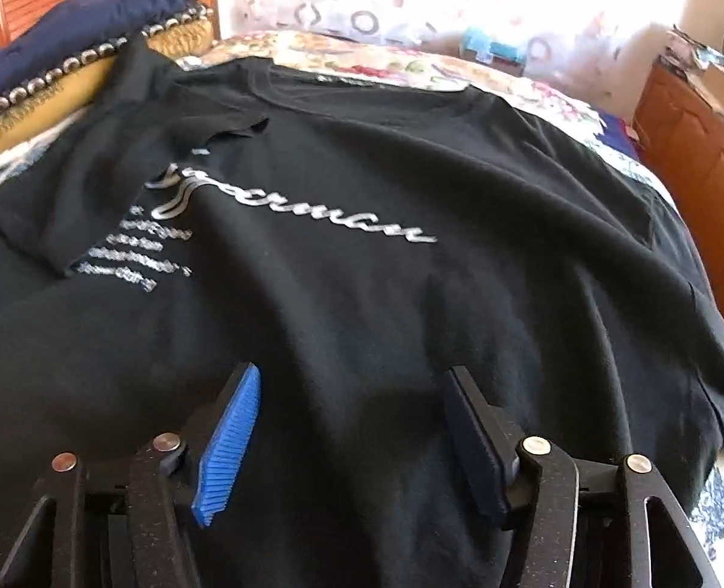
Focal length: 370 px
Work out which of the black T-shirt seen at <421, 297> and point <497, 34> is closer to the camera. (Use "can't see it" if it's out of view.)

the black T-shirt seen at <421, 297>

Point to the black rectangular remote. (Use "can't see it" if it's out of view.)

can't see it

